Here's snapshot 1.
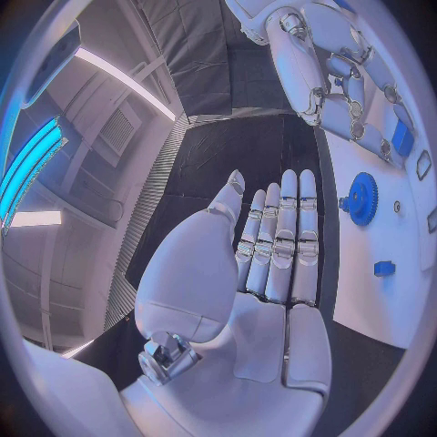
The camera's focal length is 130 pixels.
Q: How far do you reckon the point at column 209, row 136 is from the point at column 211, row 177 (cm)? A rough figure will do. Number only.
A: 45
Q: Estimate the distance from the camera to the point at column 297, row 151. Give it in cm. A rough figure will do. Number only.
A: 71
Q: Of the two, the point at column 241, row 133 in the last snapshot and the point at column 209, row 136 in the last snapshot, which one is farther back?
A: point at column 209, row 136 in the last snapshot
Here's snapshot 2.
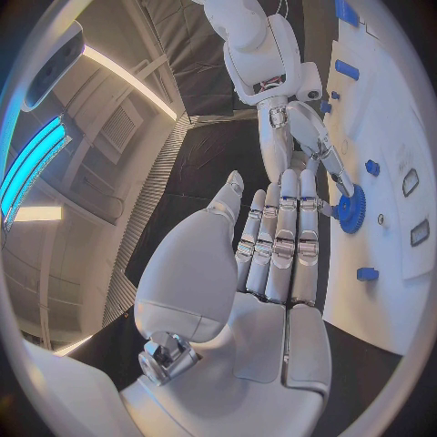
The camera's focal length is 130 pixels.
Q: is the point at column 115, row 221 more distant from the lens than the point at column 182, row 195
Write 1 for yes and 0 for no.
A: 1
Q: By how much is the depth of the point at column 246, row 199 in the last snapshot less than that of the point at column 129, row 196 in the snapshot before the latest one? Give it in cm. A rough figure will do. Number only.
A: 66
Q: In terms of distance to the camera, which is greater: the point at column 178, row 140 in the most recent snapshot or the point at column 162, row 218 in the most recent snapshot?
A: point at column 178, row 140 in the most recent snapshot
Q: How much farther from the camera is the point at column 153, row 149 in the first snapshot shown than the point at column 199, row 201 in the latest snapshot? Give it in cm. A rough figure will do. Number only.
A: 73
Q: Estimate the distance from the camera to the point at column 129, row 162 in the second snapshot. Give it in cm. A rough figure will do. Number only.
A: 155
